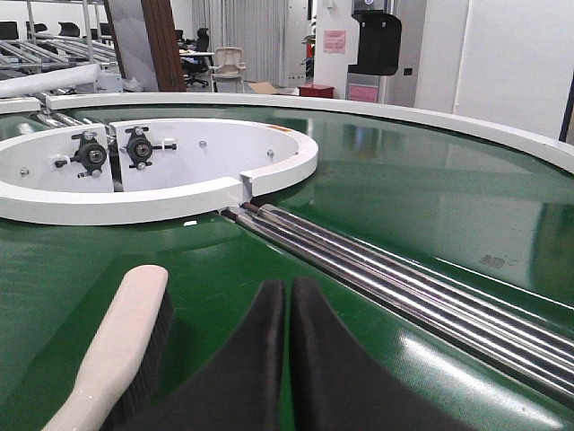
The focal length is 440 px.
How far back from the lens is pixel (x=318, y=335)? Tell me briefly. Answer: 8.7 cm, roughly.
nearer the camera? pixel (x=398, y=198) or pixel (x=382, y=120)
Tell me briefly. Answer: I'd say pixel (x=398, y=198).
If I'm looking through this camera, how far away is pixel (x=241, y=351)? Tell me briefly. Answer: Approximately 8.1 cm.
Depth of pixel (x=169, y=224) from the viewer? Tell me briefly. Answer: Around 61.0 cm.
How much farther from the camera is pixel (x=470, y=398) than pixel (x=125, y=360)? Tell me briefly. Answer: Estimated 5.1 cm.
